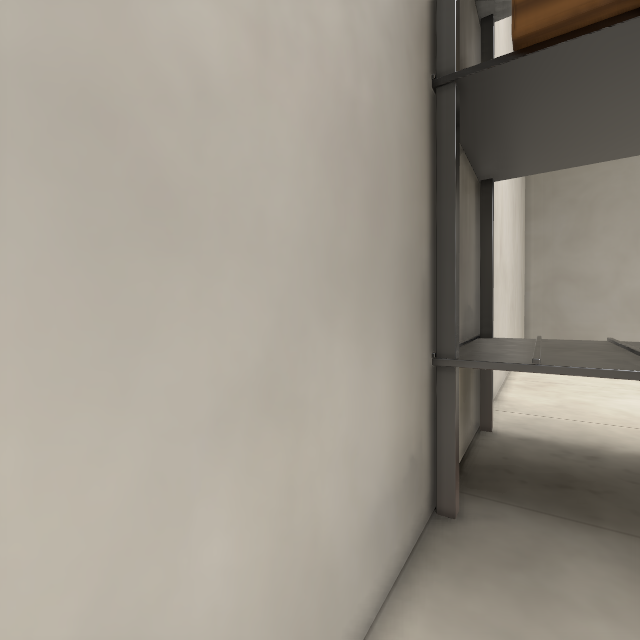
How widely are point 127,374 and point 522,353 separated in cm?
62.3

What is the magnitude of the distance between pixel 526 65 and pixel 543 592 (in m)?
0.68

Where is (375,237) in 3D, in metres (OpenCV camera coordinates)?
(0.058, -0.086, 0.366)

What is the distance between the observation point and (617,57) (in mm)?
482

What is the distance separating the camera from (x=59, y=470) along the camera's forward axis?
0.418ft

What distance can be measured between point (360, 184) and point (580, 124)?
59.7 centimetres

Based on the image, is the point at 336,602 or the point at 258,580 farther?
the point at 336,602

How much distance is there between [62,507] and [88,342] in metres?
0.06

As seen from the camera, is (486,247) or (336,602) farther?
(486,247)

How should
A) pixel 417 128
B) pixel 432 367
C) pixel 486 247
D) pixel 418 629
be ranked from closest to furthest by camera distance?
1. pixel 418 629
2. pixel 417 128
3. pixel 432 367
4. pixel 486 247

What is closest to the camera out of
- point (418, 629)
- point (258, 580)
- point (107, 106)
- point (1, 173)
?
point (1, 173)

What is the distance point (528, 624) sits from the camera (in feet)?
1.19

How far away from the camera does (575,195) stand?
3.13m

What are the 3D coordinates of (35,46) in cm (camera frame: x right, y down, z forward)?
(-9.7, -9.4, 12.1)

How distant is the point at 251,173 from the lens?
0.689 feet

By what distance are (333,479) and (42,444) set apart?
0.729 ft

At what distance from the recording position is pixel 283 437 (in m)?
0.24

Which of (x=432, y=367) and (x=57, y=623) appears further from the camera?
(x=432, y=367)

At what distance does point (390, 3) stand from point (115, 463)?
513mm

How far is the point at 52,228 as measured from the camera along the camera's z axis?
0.12 metres

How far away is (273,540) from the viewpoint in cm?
22.9

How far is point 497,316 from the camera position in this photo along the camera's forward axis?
1.36m

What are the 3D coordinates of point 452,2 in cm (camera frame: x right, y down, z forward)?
(19.9, -47.6, 52.9)
